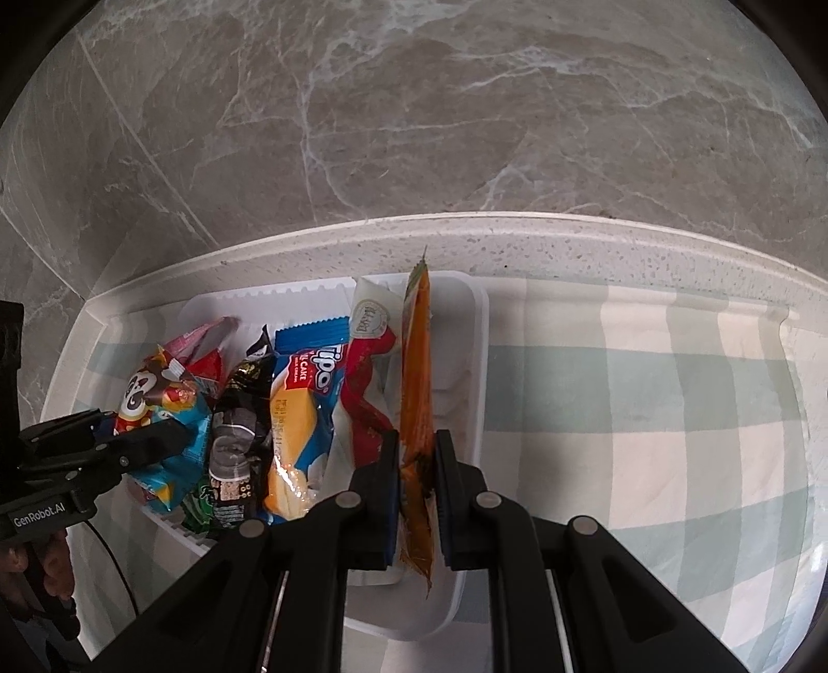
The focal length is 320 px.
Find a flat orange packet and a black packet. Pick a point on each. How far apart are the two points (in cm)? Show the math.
Flat orange packet: pixel (417, 373), depth ≈ 10.2 cm
Black packet: pixel (241, 414), depth ≈ 16.7 cm
Difference across the image ≈ 10.9 cm
Depth difference = 16.7 − 10.2 = 6.5 cm
Distance = √(difference across the image² + depth difference²) = √(10.9² + 6.5²) = 12.7 cm
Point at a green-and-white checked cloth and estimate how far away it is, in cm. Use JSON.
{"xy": [647, 404], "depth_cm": 14.8}
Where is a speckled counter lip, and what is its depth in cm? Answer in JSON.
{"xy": [570, 238], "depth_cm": 15.2}
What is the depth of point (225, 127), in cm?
12.0
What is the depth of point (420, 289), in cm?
10.7
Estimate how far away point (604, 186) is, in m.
0.129
